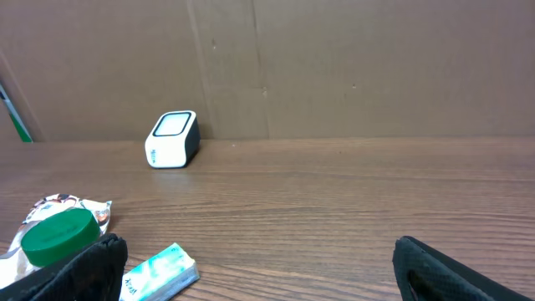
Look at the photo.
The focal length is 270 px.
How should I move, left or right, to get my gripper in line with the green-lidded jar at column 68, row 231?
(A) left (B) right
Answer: A
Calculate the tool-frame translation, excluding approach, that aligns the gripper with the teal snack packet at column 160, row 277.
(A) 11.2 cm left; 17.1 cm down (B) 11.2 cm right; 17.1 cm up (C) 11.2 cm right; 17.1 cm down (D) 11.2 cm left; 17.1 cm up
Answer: A
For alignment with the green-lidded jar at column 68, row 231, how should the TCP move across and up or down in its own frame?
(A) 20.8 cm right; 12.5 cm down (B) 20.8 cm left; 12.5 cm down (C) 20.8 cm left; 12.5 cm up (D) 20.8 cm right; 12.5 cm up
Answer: B
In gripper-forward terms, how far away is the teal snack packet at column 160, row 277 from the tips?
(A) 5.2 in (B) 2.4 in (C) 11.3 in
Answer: A
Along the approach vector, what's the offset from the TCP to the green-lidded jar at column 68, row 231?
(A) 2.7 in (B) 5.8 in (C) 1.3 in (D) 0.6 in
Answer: B
